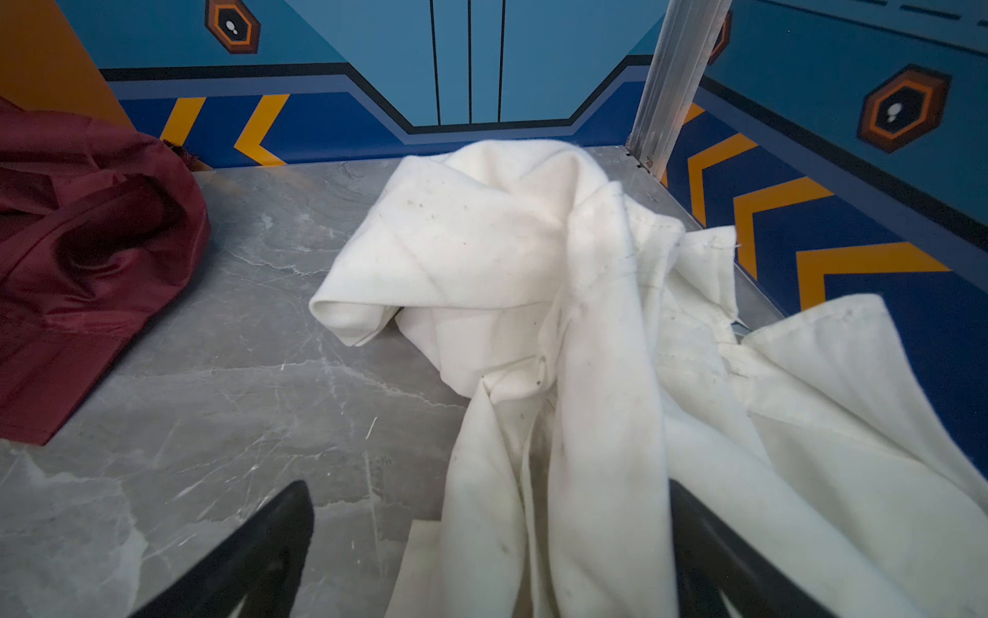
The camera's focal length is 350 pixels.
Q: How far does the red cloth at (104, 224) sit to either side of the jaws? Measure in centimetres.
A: left 26.3
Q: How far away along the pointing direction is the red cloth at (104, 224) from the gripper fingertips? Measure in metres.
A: 0.181
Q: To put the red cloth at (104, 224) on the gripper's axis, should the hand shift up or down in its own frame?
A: up
